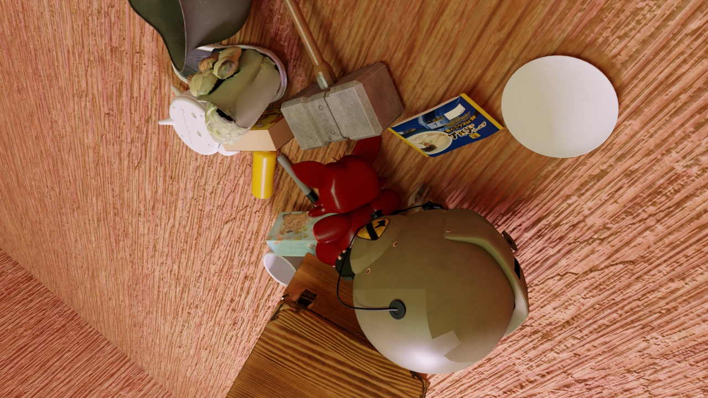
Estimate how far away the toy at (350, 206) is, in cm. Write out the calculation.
Edge pixels: (300, 161), (335, 264)
True size across the line of sight ≈ 17.5 cm
Size in pixels = √((335 − 300)² + (264 − 161)²) = 109 px
Focal length ≈ 510 px
Depth = focal length × true size ÷ size in pixels = 510 × 17.5 ÷ 109 = 81.9 cm
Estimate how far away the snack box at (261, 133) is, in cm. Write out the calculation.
Edge pixels: (227, 150), (280, 106)
True size across the line of sight ≈ 11.9 cm
Size in pixels = √((280 − 227)² + (150 − 106)²) = 69 px
Depth = focal length × true size ÷ size in pixels = 510 × 11.9 ÷ 69 = 88.0 cm
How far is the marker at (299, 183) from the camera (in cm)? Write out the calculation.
Edge pixels: (278, 155), (316, 201)
True size across the line of sight ≈ 11.4 cm
Size in pixels = √((316 − 278)² + (201 − 155)²) = 60 px
Depth = focal length × true size ÷ size in pixels = 510 × 11.4 ÷ 60 = 96.9 cm
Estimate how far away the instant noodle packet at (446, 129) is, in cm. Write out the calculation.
Edge pixels: (389, 130), (502, 127)
True size across the line of sight ≈ 15.6 cm
Size in pixels = √((502 − 389)² + (130 − 127)²) = 113 px
Depth = focal length × true size ÷ size in pixels = 510 × 15.6 ÷ 113 = 70.4 cm
